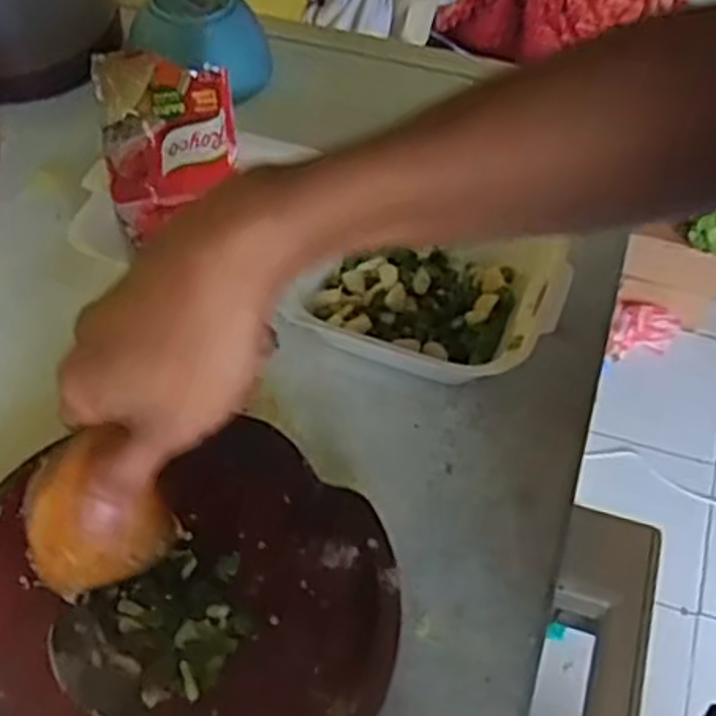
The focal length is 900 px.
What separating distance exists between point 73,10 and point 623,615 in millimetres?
504

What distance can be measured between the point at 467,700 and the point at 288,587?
90 mm

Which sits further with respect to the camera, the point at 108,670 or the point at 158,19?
the point at 158,19

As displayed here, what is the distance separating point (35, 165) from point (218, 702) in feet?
1.238

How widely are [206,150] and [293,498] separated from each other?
22.8cm

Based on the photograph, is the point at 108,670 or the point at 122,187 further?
the point at 122,187

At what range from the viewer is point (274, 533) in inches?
15.75

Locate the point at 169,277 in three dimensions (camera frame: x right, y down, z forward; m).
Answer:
(-0.062, -0.025, 0.293)

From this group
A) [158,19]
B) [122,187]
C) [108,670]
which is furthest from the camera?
[158,19]

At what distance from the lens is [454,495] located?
43.9 cm

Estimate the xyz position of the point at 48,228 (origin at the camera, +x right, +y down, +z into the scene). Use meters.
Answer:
(-0.187, -0.076, 0.536)

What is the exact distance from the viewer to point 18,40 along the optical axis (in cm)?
57.9

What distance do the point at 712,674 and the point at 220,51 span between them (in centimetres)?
117.5

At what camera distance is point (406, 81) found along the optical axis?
25.93 inches

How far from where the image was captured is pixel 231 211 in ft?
0.956

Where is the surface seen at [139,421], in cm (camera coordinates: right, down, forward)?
(-7.8, 2.3, 31.6)

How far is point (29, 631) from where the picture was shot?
0.367 m

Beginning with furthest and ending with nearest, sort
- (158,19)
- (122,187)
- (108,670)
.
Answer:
1. (158,19)
2. (122,187)
3. (108,670)

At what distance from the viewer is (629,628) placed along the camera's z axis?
1.409 feet

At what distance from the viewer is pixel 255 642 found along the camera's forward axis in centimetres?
36.8

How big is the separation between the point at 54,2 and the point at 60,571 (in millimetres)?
401

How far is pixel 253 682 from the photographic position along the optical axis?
0.356m
